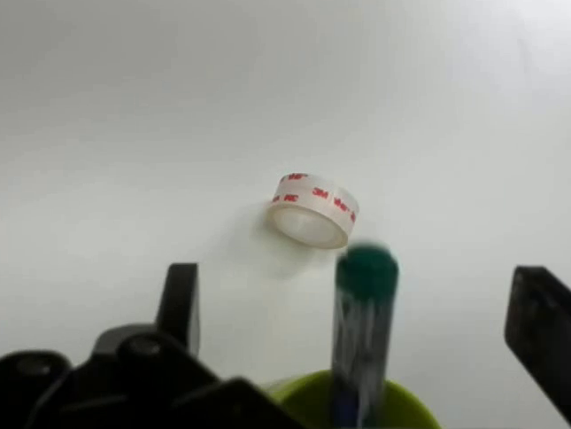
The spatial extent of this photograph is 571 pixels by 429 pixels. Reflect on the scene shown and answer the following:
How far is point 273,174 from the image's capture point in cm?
36.1

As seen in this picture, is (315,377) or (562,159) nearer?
(315,377)

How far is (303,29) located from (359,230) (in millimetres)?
131

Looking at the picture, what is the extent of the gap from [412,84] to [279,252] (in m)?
0.151

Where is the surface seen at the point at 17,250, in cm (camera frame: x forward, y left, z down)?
(29.6, 12.6, 1.7)

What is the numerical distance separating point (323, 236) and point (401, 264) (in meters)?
0.063

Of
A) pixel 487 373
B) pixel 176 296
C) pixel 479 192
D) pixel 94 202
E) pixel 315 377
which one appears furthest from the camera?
pixel 479 192

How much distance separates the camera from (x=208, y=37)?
37.4cm

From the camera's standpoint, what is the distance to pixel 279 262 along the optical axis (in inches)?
13.58

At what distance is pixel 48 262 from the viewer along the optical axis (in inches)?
11.80

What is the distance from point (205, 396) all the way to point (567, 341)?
0.082m

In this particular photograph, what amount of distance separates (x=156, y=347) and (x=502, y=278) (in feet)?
1.041

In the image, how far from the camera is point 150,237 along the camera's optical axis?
32.3cm

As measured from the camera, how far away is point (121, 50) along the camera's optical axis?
13.76 inches

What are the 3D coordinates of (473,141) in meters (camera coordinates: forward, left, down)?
(0.422, -0.118, -0.046)

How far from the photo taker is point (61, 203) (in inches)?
12.23

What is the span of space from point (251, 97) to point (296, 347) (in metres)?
0.143

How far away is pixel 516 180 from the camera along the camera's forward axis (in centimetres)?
42.5

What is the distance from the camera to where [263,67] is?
15.03 inches

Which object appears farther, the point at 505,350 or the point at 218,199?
the point at 505,350

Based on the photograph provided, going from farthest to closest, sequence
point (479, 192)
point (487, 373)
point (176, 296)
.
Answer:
point (479, 192), point (487, 373), point (176, 296)

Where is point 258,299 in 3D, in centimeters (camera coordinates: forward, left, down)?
(33.4, 1.5, 4.4)

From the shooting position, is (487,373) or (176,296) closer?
(176,296)
